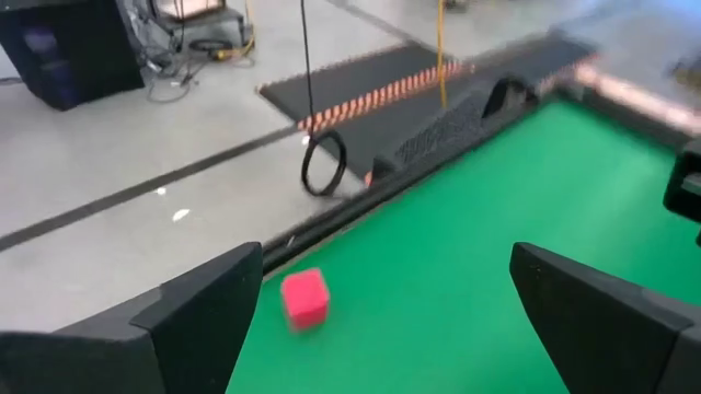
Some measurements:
Query: Can you tell how far the spot at (515, 155) is from the camera? Give it in m. Answer in JSON.
Result: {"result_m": 0.48}
Query: Which of the spot at (323, 81) and the small red cube at (305, 298) is at the greater distance from the camera? Answer in JSON.
Result: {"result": "spot at (323, 81)"}
Query: Could you figure out which of the spot at (506, 26) and the spot at (471, 153) is farther away? Answer in JSON.
Result: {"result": "spot at (506, 26)"}
Query: how far is the small red cube at (305, 298) from the spot at (471, 153) in real life
Give it in m. Answer in JSON.
Result: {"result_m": 0.31}
Query: Camera-to-spot at (483, 36) range? Give it in m. Answer in JSON.
Result: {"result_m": 3.07}
